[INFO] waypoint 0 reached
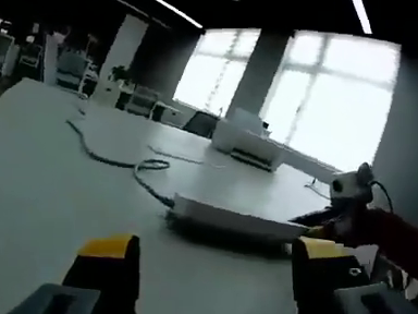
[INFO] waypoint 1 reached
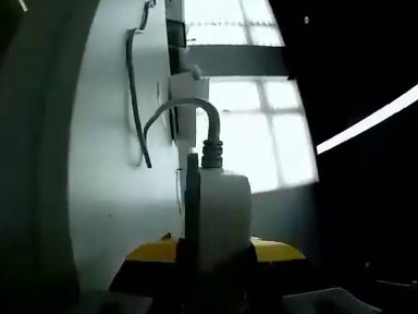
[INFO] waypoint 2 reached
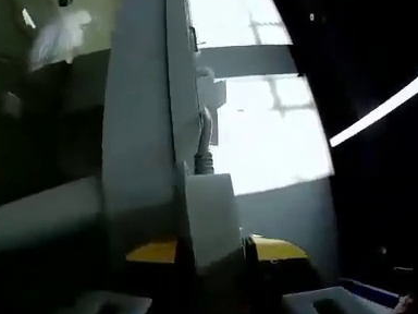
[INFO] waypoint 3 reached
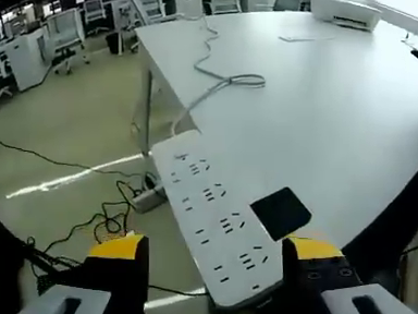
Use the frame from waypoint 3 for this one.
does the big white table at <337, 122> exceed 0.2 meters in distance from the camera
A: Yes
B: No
A
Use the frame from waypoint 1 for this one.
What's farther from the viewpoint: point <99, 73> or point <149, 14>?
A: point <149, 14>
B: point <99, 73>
A
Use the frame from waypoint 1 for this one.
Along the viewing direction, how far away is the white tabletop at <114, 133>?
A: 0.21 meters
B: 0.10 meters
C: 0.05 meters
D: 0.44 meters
A
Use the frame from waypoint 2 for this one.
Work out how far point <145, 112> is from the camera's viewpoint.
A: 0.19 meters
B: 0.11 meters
A
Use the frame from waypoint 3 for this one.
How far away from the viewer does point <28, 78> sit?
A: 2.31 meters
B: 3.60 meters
A
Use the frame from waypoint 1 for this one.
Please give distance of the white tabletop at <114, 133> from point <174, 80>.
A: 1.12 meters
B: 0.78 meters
A
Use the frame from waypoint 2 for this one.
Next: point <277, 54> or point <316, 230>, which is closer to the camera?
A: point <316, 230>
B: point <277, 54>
A
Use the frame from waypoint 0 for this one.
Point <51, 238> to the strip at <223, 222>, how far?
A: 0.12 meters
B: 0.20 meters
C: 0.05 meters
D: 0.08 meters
B
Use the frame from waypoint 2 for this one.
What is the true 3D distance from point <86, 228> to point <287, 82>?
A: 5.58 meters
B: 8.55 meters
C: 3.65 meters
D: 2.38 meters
C
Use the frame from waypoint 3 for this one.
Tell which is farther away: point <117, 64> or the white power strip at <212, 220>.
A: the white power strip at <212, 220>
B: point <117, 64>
B
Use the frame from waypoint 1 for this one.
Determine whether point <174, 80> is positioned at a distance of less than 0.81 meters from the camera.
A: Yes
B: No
B
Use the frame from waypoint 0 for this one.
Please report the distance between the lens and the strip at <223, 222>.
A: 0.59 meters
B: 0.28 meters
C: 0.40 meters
B
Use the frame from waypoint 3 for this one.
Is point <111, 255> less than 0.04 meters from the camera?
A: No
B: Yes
A
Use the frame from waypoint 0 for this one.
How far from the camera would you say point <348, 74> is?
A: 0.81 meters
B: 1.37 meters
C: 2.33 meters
C
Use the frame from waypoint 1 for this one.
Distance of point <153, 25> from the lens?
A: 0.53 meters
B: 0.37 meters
A
